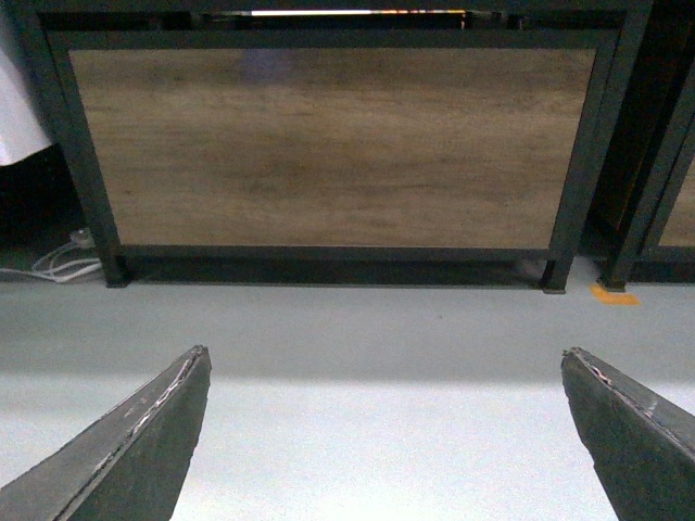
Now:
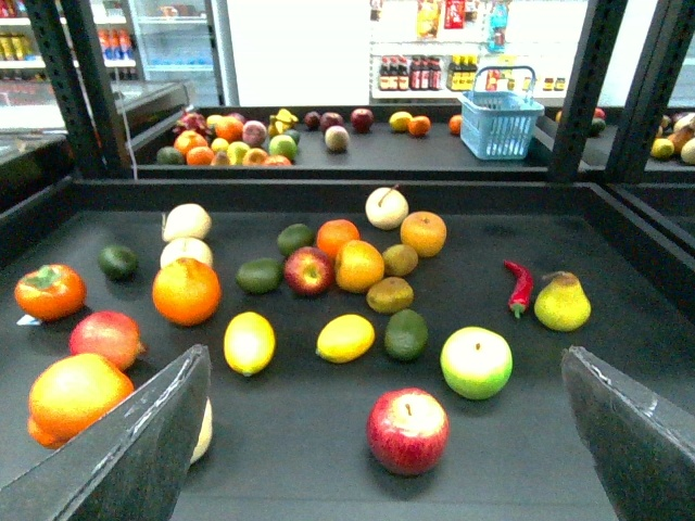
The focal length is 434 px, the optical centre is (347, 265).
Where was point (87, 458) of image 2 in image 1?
on the gripper
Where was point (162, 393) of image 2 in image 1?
on the gripper
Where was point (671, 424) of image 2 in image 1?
on the gripper
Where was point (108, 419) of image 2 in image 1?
on the gripper
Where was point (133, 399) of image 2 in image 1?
on the gripper
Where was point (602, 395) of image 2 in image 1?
on the gripper
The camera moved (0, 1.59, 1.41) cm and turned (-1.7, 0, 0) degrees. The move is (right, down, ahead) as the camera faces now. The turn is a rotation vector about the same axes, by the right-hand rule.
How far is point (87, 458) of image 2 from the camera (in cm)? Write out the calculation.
In image 1: it moves with the camera, so can't triangulate
Depth by eye ≈ 6.7 cm
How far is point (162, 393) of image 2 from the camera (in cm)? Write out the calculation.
In image 1: it moves with the camera, so can't triangulate
Depth by eye ≈ 8.0 cm
